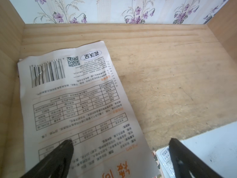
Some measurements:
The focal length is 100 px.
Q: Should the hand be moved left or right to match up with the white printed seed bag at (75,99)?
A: Left.
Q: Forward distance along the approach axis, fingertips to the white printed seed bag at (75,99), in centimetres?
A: About 3.7 centimetres.
